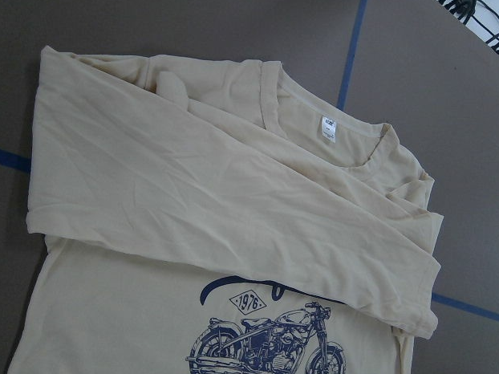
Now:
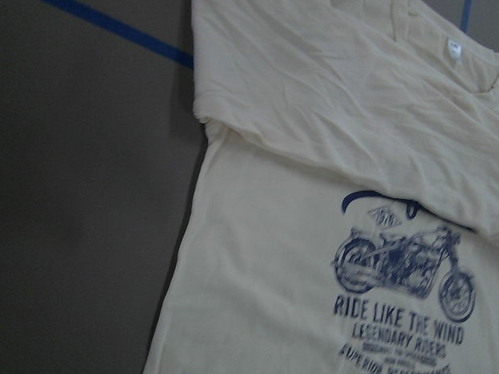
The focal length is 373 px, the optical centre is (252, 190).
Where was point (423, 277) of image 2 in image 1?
[288, 358]
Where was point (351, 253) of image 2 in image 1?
[209, 345]
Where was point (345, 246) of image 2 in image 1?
[202, 339]
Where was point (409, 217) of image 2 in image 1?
[275, 297]
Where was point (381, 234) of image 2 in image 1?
[243, 320]
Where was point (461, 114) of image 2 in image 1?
[331, 193]
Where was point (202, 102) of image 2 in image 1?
[34, 217]
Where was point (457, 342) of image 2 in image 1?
out of view
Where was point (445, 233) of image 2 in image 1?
[314, 309]
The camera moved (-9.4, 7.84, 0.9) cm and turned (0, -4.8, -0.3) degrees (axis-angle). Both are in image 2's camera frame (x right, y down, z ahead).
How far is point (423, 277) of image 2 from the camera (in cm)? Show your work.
In image 1: (288, 358)
Lens distortion: small
With the camera's turn undone = (288, 358) rotated by (0, 4.8, 0.3) degrees = (319, 360)
Parallax in x = 319 - 423 = -104 px
Pixels from centre = 319 - 252 = 67 px
Depth = (focal length * move right - pixels from centre * move ahead) / parallax = (373 * (-9.4) - 67 * 0.9) / (-104) = (-3506.2 - 60.3) / (-104) = -3566.5 / (-104) = 34.3 cm
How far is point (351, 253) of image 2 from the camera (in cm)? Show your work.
In image 1: (209, 345)
Lens distortion: small
With the camera's turn undone = (209, 345) rotated by (0, 4.8, 0.3) degrees = (240, 344)
Parallax in x = 240 - 351 = -111 px
Pixels from centre = 240 - 252 = -12 px
Depth = (focal length * move right - pixels from centre * move ahead) / parallax = (373 * (-9.4) - (-12) * 0.9) / (-111) = (-3506.2 - (-10.8)) / (-111) = -3495.4 / (-111) = 31.5 cm
